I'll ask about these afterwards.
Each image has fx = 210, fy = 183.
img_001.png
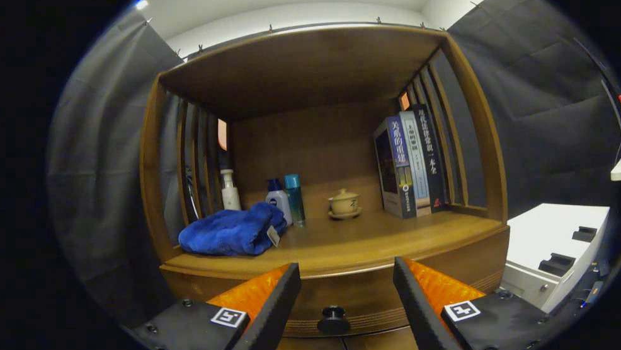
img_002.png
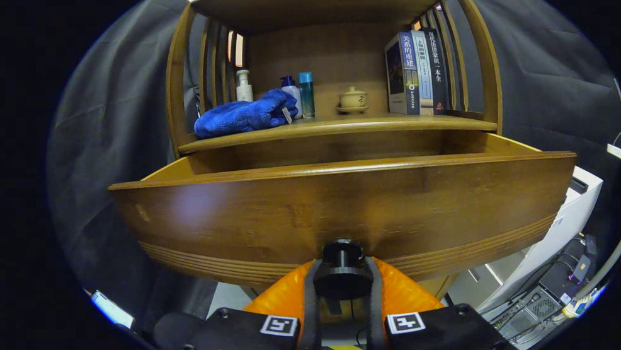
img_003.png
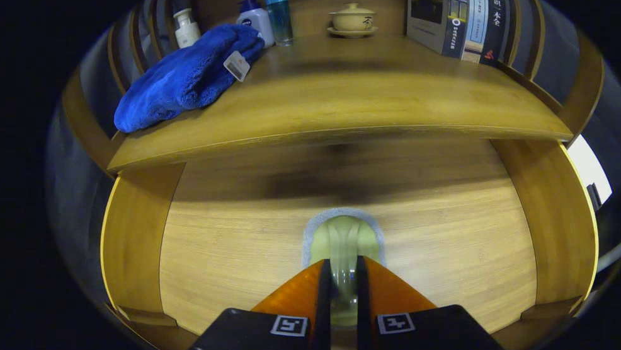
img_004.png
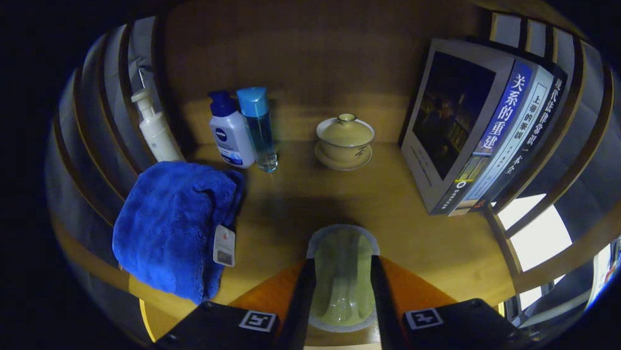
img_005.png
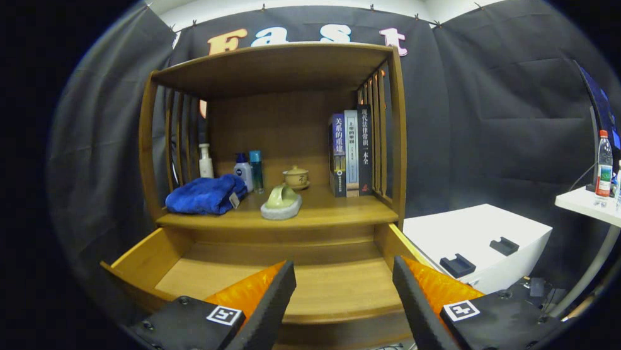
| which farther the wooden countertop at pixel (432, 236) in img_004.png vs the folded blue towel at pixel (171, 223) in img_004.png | the wooden countertop |
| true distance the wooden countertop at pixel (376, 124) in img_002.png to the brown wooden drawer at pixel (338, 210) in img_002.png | 7.4 inches |
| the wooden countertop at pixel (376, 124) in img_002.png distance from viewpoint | 10.6 inches |
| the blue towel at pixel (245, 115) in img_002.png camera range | 13.0 inches |
